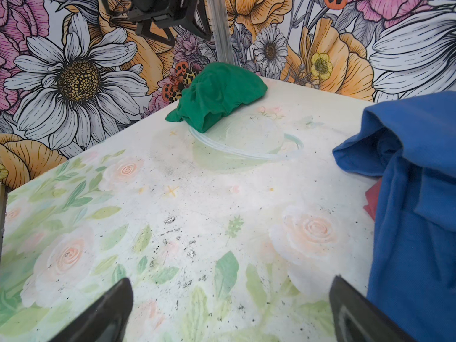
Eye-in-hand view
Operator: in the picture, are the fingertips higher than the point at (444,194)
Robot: no
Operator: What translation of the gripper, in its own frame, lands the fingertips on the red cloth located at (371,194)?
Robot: right by 18.4cm, down by 5.0cm and forward by 15.3cm
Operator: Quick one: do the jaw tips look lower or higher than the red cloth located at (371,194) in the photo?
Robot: lower
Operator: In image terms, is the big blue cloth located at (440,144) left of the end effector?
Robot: no
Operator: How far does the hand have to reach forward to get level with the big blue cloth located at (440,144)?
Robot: around 6.9cm
